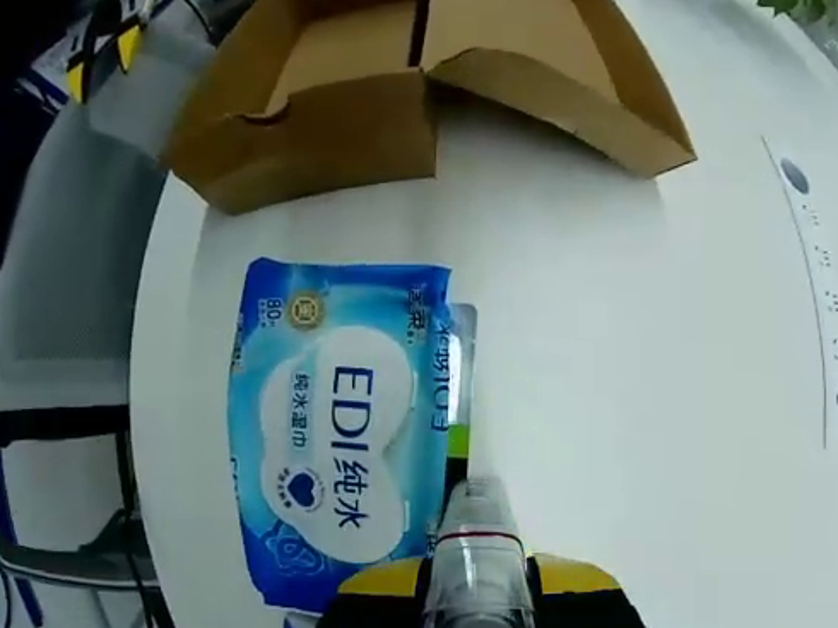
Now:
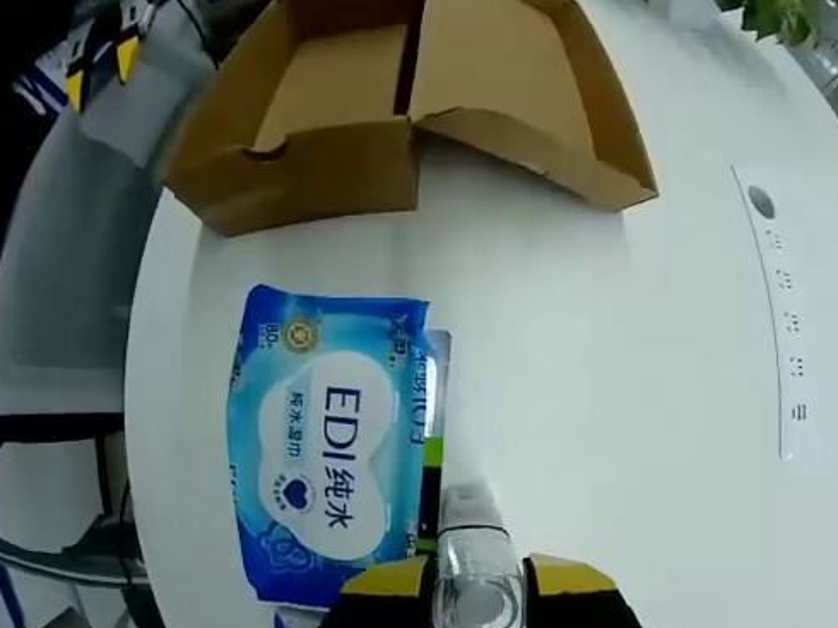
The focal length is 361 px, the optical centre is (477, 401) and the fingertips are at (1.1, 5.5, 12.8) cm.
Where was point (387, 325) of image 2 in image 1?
[403, 297]
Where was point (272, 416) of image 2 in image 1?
[275, 402]
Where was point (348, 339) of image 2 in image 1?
[358, 313]
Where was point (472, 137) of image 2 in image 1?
[493, 90]
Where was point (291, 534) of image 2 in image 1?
[298, 534]
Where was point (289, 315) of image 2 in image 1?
[293, 288]
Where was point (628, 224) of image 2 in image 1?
[663, 193]
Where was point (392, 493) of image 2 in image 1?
[411, 488]
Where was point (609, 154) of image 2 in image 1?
[638, 109]
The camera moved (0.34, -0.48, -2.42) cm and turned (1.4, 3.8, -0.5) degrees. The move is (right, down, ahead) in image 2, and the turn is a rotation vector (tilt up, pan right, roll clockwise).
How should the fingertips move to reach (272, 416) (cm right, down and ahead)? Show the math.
In image 1: (275, 402)
Lens distortion: too large to triangulate
Depth ≈ 16.4 cm
Right of the camera ≈ -10.5 cm
Down from the camera ≈ 0.8 cm
From the fingertips = (right, down, depth) - fingertips = (-10.5, 0.8, 16.4) - (1.1, 5.5, 12.8) = (-11.6, -4.7, 3.6) cm
If I closed now, would that point be between the fingertips? no
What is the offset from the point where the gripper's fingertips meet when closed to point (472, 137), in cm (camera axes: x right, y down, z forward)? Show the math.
In image 1: (493, 90)
Lens distortion: too large to triangulate
Depth ≈ 13.8 cm
Right of the camera ≈ -0.2 cm
Down from the camera ≈ -12.5 cm
From the fingertips = (right, down, depth) - fingertips = (-0.2, -12.5, 13.8) - (1.1, 5.5, 12.8) = (-1.3, -18.0, 1.0) cm
If I closed now, would that point be between the fingertips? no
